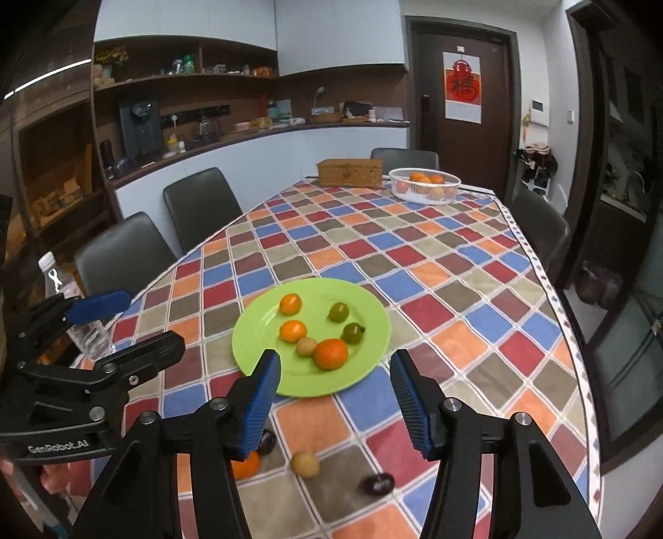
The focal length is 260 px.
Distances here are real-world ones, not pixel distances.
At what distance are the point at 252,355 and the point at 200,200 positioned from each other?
1.010 meters

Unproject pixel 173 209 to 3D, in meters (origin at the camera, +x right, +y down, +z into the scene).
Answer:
(-0.705, -0.330, 0.912)

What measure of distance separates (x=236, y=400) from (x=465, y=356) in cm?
30.9

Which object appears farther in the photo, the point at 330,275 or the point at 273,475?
the point at 330,275

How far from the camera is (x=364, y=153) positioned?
1.793 metres

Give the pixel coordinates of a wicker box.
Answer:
(350, 172)

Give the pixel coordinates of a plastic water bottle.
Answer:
[83,327]

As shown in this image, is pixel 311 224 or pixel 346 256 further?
pixel 311 224

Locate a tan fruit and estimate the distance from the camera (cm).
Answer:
(305, 463), 19.4 cm

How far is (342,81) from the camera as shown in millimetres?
1670

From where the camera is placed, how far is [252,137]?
4.464ft

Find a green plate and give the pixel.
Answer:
(257, 348)

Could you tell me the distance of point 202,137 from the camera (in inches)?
52.06

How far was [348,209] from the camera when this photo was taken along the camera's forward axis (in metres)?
0.748

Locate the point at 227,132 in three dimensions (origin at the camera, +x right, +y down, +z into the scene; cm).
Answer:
(-83.7, -118.9, 159.8)

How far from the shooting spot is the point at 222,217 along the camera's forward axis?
1.128m

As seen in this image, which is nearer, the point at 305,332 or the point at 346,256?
the point at 305,332

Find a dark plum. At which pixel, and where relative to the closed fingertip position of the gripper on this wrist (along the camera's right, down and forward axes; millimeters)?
(267,441), offset (-70, 120, 87)

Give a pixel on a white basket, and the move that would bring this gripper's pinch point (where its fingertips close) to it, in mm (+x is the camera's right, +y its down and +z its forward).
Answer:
(424, 185), offset (269, -339, 573)

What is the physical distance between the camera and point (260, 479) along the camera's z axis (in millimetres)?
195

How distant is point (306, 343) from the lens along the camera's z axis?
12.27 inches

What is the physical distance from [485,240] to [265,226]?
0.595m

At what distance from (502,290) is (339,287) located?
0.994ft
